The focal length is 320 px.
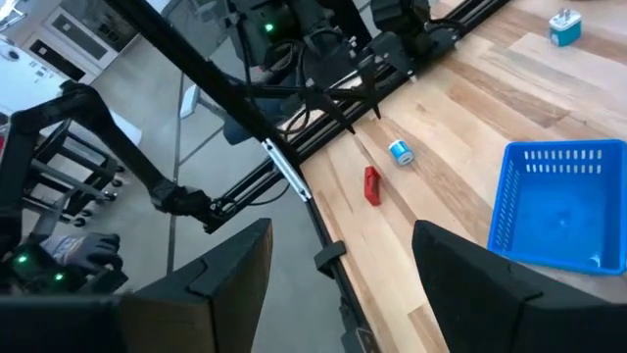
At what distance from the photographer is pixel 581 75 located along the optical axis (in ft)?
1.530

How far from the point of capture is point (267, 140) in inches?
26.26

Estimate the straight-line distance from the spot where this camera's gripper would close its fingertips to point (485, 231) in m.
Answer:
0.391

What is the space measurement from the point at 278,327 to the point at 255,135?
1.204 metres

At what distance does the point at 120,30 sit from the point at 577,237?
20.552 ft

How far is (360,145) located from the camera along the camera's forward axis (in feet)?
2.158

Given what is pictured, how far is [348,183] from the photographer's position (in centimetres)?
61.8

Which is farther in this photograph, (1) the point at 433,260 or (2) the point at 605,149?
(2) the point at 605,149

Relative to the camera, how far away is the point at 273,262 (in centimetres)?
179.0

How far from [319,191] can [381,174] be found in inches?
5.31

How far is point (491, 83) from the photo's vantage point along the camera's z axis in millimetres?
551

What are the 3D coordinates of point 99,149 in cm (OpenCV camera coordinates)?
(-267.0, -36.2, 391.6)

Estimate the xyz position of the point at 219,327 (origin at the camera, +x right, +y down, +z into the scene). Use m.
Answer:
(-0.019, 0.030, 0.063)

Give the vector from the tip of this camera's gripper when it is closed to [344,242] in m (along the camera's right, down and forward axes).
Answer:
(0.042, 0.092, 0.438)

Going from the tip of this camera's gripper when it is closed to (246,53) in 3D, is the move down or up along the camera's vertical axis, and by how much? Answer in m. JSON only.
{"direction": "up", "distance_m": 0.183}

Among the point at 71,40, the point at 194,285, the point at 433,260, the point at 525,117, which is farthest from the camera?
the point at 71,40

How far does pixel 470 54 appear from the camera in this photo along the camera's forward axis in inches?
24.29

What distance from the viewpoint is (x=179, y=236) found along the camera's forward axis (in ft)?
8.328

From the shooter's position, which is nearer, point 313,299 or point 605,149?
point 605,149

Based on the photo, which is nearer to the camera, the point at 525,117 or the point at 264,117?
the point at 525,117

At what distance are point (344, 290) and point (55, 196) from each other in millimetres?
4395

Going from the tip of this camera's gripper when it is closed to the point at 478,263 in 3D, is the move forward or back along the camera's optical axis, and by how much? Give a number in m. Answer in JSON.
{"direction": "back", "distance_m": 0.036}

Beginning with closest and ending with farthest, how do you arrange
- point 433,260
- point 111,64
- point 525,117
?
point 433,260
point 525,117
point 111,64

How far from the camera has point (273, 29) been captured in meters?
0.391

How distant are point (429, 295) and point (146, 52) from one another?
250.90 inches

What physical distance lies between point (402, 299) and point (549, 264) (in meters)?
0.183

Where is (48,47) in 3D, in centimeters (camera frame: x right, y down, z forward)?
(-390.1, -192.5, 462.0)
